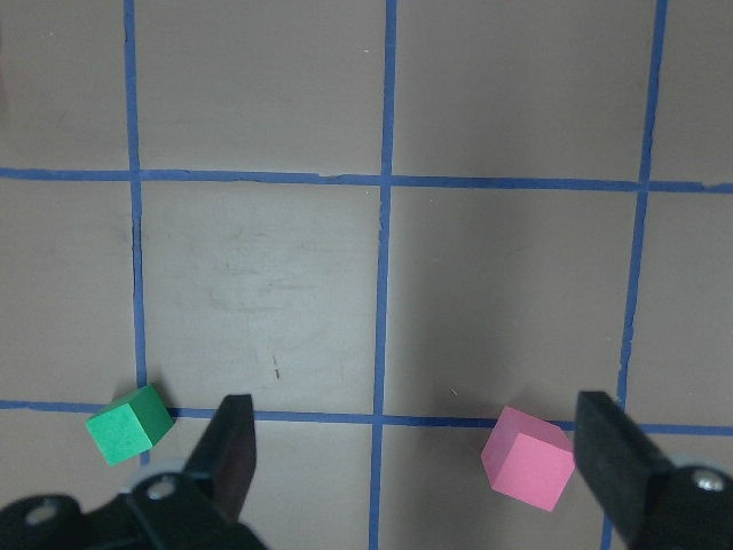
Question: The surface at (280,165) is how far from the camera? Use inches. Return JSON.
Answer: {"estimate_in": 19.8}

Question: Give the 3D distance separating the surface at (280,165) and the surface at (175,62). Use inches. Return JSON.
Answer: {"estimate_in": 5.2}

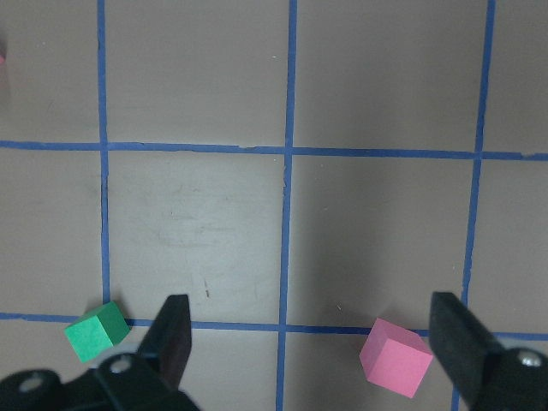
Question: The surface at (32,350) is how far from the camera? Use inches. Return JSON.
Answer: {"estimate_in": 21.7}

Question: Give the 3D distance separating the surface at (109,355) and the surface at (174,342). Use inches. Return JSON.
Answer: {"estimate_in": 19.3}

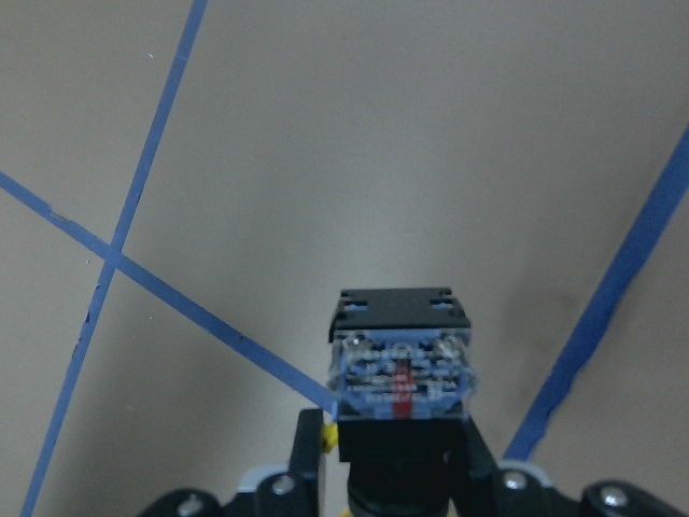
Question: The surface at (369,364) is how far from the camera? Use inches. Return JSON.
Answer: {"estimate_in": 4.8}

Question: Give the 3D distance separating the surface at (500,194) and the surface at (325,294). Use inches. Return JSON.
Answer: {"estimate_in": 3.5}

